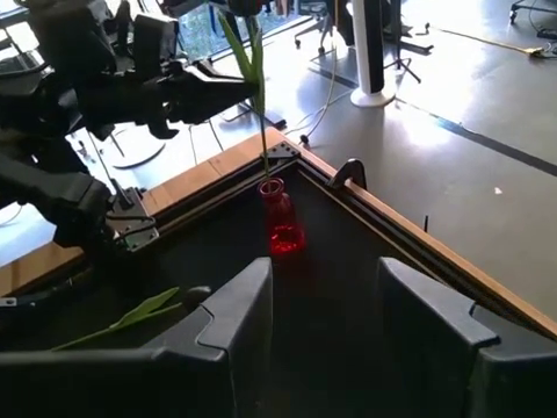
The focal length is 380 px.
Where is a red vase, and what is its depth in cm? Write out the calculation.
Pixel: (286, 233)
Opposite edges: (274, 178), (289, 252)
Size in the image = √((289 − 274)² + (252 − 178)²) = 76 px
Physical size ≈ 11.6 cm
Distance from the camera = focal length × physical size / size in the image = 380 × 11.6 / 76 = 58.0 cm
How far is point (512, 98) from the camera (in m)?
2.30
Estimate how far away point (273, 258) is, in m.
0.58
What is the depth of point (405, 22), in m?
3.32
